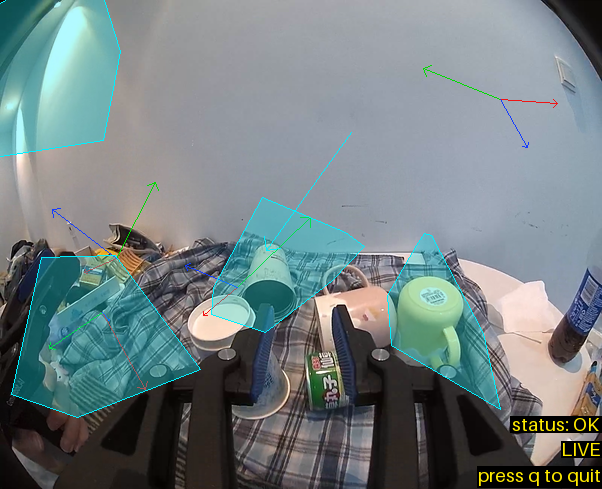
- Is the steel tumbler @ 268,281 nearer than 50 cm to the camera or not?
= yes
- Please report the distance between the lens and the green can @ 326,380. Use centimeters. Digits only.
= 19.5
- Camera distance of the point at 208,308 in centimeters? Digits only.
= 20.4
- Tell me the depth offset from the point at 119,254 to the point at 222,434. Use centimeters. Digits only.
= -44.8
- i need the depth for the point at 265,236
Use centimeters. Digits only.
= 56.9
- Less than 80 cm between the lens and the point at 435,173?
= yes
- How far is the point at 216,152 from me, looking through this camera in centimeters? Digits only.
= 48.6
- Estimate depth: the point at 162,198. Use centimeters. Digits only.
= 58.2
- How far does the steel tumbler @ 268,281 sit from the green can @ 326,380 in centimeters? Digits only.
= 19.6
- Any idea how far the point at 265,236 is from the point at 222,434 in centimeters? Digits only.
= 53.7
